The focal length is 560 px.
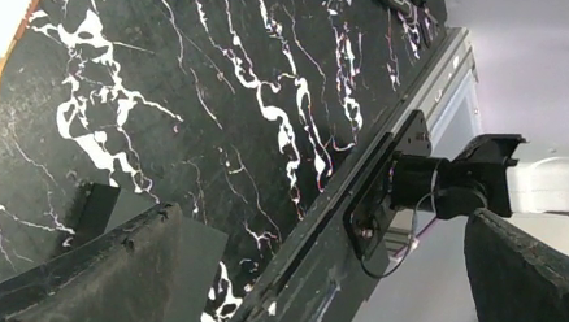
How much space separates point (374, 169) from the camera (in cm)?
61.3

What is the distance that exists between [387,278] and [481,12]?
1.285 ft

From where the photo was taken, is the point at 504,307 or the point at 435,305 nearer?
the point at 504,307

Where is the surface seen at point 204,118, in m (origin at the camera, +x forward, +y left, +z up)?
(0.409, 0.056, 0.030)

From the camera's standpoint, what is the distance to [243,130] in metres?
0.442

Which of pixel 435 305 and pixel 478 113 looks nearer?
pixel 435 305

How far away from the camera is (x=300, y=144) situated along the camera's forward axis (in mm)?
505

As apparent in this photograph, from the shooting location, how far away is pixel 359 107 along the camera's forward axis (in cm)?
57.8

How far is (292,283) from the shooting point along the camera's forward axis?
515 millimetres

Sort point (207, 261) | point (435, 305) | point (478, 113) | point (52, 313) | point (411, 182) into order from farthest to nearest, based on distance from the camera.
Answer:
point (478, 113) > point (435, 305) > point (411, 182) > point (207, 261) > point (52, 313)

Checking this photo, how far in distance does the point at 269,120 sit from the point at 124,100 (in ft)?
0.466

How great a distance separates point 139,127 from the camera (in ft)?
1.198

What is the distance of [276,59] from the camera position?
46.6 cm

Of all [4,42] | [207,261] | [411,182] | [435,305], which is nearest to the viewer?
[4,42]

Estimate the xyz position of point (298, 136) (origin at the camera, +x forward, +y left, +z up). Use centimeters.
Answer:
(49.9, -1.3, 2.1)

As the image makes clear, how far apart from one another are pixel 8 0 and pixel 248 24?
0.191 m

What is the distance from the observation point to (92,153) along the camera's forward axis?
34.1 cm

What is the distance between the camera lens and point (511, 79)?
0.807 meters

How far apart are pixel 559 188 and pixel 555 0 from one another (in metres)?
0.315

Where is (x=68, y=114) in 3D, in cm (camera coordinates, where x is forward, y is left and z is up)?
(32.6, 12.1, 2.6)

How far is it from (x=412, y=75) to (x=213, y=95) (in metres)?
0.340

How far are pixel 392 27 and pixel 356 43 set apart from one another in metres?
0.083

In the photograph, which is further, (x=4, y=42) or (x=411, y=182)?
(x=411, y=182)
